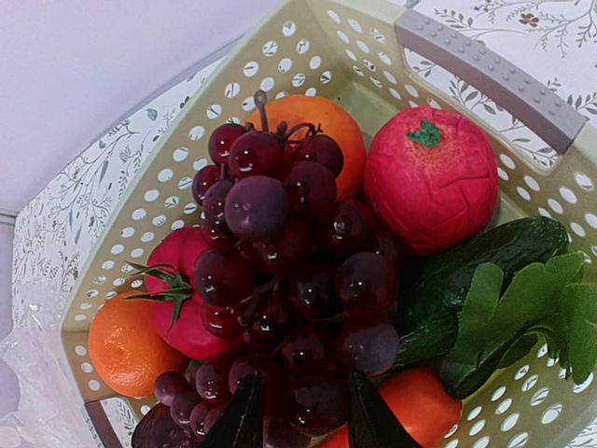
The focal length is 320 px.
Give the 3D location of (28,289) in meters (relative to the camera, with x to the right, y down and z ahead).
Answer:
(-0.495, 0.122, 0.422)

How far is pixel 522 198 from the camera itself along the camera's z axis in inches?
5.06

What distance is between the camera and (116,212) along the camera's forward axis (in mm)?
163

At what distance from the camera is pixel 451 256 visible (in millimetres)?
118

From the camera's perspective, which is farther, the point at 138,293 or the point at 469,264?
the point at 138,293

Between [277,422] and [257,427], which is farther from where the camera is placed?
[277,422]

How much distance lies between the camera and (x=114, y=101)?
1.088 ft

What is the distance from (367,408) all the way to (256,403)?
0.03m

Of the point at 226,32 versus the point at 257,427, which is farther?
the point at 226,32

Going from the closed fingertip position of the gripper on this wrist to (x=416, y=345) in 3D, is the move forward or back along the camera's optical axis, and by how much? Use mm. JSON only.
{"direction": "forward", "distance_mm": 22}

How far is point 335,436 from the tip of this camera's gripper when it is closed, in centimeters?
6.2

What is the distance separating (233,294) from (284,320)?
0.064ft

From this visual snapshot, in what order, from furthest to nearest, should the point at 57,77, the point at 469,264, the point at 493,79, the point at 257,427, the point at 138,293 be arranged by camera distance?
the point at 57,77 > the point at 138,293 > the point at 469,264 > the point at 493,79 > the point at 257,427

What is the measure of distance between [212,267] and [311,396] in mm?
51

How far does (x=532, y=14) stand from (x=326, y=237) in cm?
22.4

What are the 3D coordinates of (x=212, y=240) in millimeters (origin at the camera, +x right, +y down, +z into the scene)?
(-32, 6, 113)

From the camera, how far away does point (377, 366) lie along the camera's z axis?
0.292ft

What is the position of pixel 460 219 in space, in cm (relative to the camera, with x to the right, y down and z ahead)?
(5.9, -0.1, 10.8)

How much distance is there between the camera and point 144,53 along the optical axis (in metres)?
0.28

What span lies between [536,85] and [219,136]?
0.395 feet

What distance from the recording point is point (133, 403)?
0.19 m

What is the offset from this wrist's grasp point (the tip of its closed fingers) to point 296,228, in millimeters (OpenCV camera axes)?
(-3, -51, 7)

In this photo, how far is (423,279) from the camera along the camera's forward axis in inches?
4.79

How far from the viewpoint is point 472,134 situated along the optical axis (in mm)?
105

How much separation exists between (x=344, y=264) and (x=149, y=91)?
34.5 centimetres

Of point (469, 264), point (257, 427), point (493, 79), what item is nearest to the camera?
point (257, 427)

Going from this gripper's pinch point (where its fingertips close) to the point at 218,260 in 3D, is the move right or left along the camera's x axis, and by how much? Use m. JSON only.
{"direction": "left", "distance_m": 0.028}
